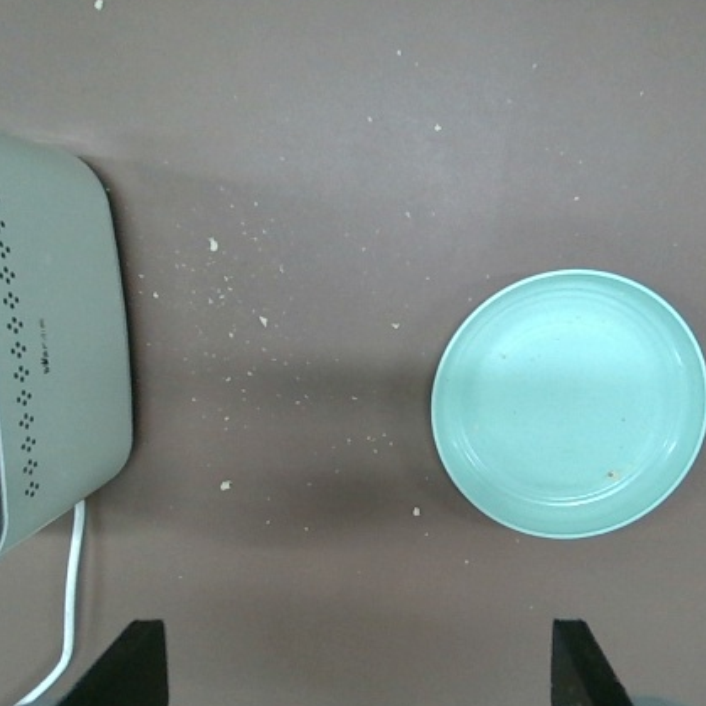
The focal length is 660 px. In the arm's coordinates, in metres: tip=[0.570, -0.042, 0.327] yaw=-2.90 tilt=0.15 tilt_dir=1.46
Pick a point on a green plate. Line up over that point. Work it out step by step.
Green plate: pixel (570, 401)
Where the gripper would land: (412, 367)
Gap right in the image ~ 0.118 m
Gap up in the image ~ -0.027 m
Image right, in the arm's axes = (cos(yaw), sin(yaw)) = (cos(-2.90), sin(-2.90)) = (-0.971, -0.239)
Image up, in the arm's axes = (-sin(yaw), cos(yaw)) = (0.239, -0.971)
Move = gap right * image right + gap up * image up = 0.118 * (-0.971, -0.239) + (-0.027) * (0.239, -0.971) = (-0.121, -0.002) m
New position = tip + move = (0.570, -0.042) + (-0.121, -0.002) = (0.449, -0.044) m
Distance to move = sqrt((-0.121)**2 + (-0.002)**2) = 0.121 m
Lined up before the move (within 0.02 m)? 0.121 >= 0.02, so no
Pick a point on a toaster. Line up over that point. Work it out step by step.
Toaster: pixel (36, 346)
Where the gripper would land: (412, 367)
Gap right in the image ~ -0.205 m
Gap up in the image ~ 0.041 m
Image right, in the arm's axes = (cos(yaw), sin(yaw)) = (cos(-2.90), sin(-2.90)) = (-0.971, -0.239)
Image up, in the arm's axes = (-sin(yaw), cos(yaw)) = (0.239, -0.971)
Move = gap right * image right + gap up * image up = -0.205 * (-0.971, -0.239) + 0.041 * (0.239, -0.971) = (0.209, 0.009) m
New position = tip + move = (0.570, -0.042) + (0.209, 0.009) = (0.779, -0.033) m
Distance to move = sqrt(0.209**2 + 0.009**2) = 0.209 m
Lined up before the move (within 0.02 m)? 0.209 >= 0.02, so no
